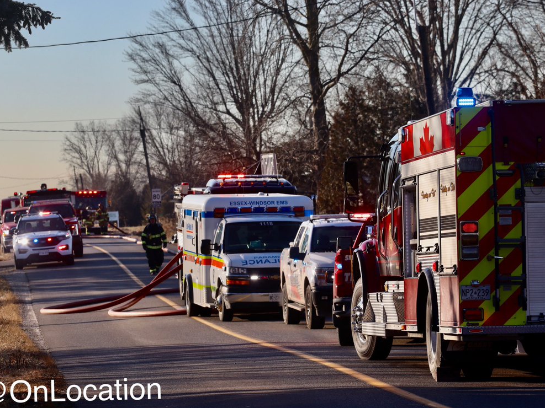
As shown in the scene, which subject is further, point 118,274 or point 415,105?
point 415,105

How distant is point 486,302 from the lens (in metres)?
8.87

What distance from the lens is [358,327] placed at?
1198 cm

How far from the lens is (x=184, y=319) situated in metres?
19.0

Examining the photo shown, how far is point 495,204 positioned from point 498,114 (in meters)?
0.88

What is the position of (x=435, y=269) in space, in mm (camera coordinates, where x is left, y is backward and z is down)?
(-1635, -9466, 655)

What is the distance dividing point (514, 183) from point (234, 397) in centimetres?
342

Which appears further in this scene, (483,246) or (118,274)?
(118,274)

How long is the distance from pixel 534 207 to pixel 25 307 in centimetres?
1578

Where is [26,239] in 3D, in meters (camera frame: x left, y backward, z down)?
(9.05, -35.15, 1.31)

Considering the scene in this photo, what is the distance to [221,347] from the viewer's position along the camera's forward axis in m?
13.8

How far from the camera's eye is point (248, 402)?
9019 millimetres

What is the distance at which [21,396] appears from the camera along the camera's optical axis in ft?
31.9

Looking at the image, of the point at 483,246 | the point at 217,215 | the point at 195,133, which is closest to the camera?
the point at 483,246

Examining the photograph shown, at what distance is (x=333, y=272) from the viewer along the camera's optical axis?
1506 centimetres

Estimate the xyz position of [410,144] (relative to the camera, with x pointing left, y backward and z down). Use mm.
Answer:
(-1526, -10476, -663)

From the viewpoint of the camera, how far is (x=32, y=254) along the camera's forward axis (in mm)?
35043

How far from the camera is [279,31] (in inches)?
1615

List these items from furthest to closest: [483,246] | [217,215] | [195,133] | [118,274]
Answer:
[195,133]
[118,274]
[217,215]
[483,246]

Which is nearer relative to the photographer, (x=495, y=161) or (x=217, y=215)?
(x=495, y=161)

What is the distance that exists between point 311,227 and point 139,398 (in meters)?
7.54

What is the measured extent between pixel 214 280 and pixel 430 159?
9333 mm

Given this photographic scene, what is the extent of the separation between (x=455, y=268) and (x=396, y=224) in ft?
7.39
